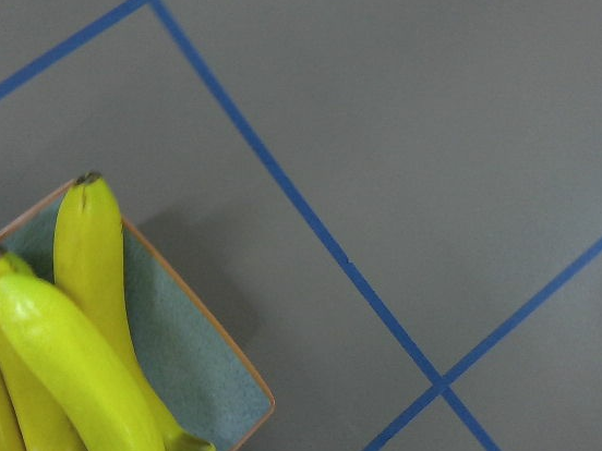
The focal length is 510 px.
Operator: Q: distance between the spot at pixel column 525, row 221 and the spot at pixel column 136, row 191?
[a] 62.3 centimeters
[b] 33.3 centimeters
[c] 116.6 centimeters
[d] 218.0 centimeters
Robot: b
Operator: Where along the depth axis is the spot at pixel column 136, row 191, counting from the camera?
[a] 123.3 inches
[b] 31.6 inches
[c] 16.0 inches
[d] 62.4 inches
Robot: c
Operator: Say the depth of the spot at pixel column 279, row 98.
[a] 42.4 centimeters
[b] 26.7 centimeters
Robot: a
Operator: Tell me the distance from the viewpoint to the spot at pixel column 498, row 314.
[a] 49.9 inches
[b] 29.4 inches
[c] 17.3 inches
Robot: c
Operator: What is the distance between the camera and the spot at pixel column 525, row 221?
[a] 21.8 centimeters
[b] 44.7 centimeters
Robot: b
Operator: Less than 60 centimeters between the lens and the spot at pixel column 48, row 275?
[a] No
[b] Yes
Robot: b
